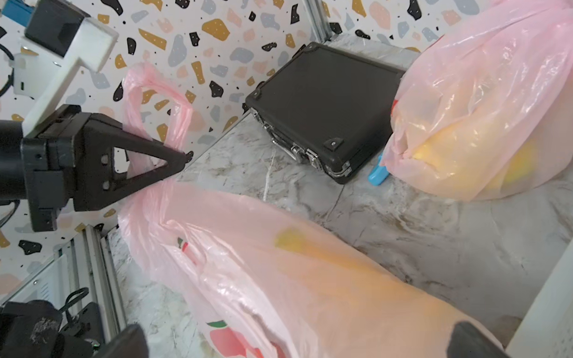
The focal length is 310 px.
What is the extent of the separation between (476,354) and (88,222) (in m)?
0.810

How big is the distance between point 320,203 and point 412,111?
194mm

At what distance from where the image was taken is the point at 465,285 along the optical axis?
1.150 ft

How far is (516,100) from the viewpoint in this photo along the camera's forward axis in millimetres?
285

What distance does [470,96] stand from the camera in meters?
0.330

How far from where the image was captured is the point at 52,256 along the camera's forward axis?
71.5 cm

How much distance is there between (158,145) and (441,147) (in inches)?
11.77

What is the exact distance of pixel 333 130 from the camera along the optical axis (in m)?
0.489

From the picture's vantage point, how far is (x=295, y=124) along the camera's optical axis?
1.772 ft

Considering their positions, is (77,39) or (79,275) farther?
(79,275)

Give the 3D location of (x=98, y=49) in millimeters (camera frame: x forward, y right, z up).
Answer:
(231, -138, 89)

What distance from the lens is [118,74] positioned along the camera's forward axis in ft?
2.079

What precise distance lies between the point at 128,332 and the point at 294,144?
17.96 inches

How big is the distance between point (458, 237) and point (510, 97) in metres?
0.169

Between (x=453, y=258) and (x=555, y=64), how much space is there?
0.216 meters

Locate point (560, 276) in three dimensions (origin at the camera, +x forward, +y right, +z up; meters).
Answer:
(0.233, 0.210, -0.069)

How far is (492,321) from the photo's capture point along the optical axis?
0.322m

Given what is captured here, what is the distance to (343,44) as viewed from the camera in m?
0.734

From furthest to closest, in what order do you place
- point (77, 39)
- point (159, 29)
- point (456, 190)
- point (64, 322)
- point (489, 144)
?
1. point (159, 29)
2. point (64, 322)
3. point (456, 190)
4. point (489, 144)
5. point (77, 39)

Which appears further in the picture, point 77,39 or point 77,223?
point 77,223

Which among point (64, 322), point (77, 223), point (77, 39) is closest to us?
point (77, 39)

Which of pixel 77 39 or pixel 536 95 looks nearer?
pixel 77 39

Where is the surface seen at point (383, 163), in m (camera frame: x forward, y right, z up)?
(0.419, 0.133, 0.021)
